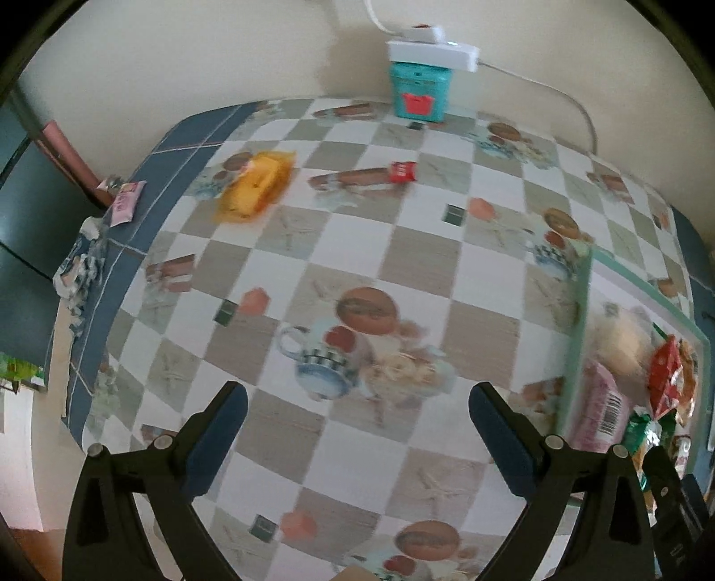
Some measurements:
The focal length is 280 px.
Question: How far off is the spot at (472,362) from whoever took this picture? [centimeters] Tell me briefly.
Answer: The camera sees the spot at (472,362) at a depth of 20.0 centimeters.

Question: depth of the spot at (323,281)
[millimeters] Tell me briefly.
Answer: Measured from the camera, the spot at (323,281) is 242 millimeters away.

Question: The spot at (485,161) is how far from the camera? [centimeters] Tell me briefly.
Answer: The z-distance from the camera to the spot at (485,161) is 27.6 centimeters.

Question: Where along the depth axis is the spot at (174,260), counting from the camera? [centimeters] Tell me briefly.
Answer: The range from the camera to the spot at (174,260) is 27.9 centimeters.

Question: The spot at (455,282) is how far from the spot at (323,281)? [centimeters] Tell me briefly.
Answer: The spot at (323,281) and the spot at (455,282) sit about 11.6 centimeters from each other.

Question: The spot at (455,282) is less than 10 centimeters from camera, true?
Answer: no

